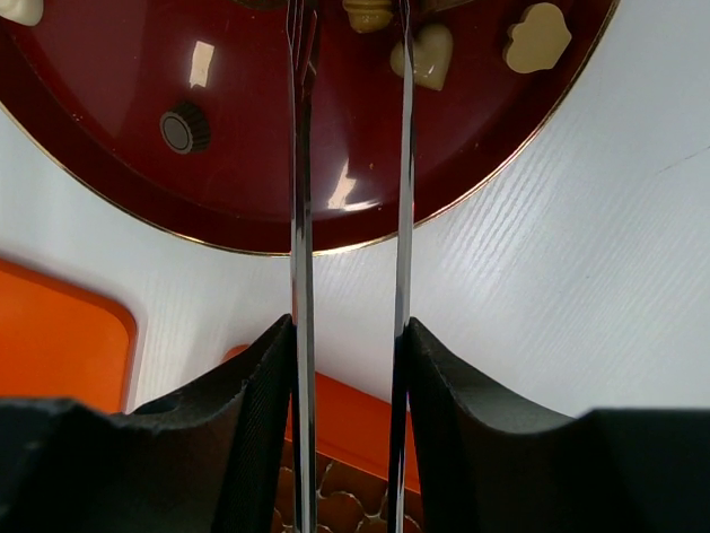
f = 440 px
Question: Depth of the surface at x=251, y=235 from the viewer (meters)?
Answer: 0.24 m

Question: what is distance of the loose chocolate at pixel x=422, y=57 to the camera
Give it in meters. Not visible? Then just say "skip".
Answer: 0.20 m

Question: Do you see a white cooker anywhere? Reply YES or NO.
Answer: NO

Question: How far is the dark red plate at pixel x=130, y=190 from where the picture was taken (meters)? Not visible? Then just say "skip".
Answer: 0.24 m

